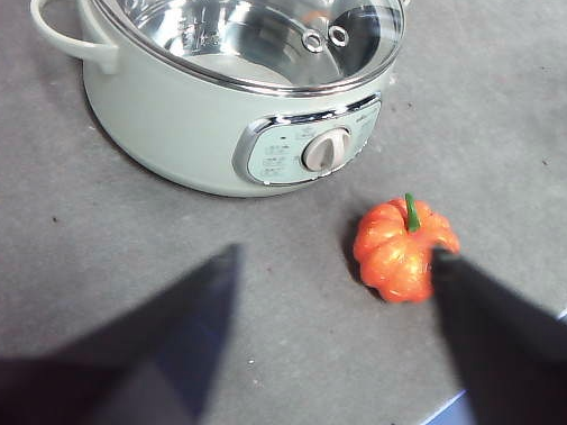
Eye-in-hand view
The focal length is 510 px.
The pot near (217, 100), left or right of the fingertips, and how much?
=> 7.4 cm to the left
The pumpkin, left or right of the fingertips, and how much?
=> 5.3 cm to the right
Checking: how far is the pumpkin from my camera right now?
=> 38.3 cm
